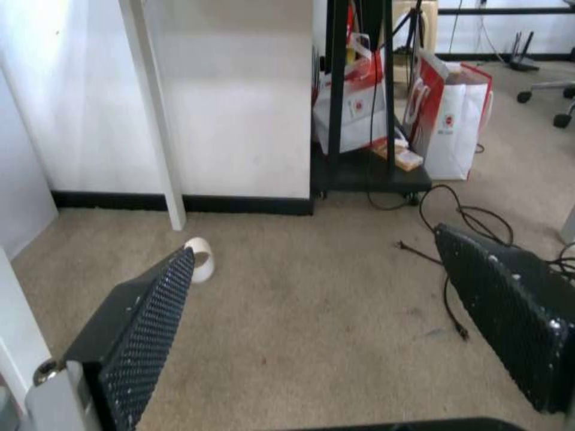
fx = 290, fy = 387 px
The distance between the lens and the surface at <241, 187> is 37.1 in.
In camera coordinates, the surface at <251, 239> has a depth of 34.7 in.
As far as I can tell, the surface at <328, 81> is 42.9 in from the camera.
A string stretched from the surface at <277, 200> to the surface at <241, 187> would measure 4.8 in.
